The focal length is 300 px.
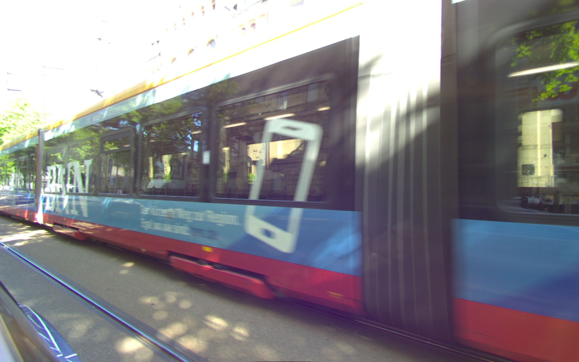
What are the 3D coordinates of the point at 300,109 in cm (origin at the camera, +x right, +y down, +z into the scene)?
(27, -119, 520)

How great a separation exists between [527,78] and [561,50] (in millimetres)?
231

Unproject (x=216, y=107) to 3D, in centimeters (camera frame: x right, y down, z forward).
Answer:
(-86, -87, 375)

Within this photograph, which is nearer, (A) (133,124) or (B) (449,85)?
(B) (449,85)

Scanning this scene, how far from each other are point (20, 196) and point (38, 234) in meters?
2.72

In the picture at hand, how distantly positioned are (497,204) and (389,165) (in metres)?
0.78

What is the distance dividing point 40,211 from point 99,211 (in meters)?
4.60

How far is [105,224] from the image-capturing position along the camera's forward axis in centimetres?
606

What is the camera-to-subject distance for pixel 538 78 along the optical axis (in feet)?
6.73

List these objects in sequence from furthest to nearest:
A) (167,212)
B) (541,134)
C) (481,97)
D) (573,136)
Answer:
(167,212) → (481,97) → (541,134) → (573,136)

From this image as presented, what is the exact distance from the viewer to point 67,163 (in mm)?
7708

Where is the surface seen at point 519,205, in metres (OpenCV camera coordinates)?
(1.62, 0.17, 2.08)

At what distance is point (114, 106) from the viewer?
600 centimetres

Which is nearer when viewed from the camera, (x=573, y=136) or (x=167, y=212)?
(x=573, y=136)

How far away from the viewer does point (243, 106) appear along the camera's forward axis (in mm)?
3447

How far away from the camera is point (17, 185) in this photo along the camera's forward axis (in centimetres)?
1148

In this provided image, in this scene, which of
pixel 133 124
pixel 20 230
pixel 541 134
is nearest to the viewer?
pixel 541 134

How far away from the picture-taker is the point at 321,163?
11.3 feet

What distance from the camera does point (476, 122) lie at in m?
2.24

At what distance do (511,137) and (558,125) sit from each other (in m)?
0.26

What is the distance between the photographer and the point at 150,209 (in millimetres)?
4876

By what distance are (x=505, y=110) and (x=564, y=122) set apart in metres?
0.33

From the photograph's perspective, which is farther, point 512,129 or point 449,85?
point 449,85
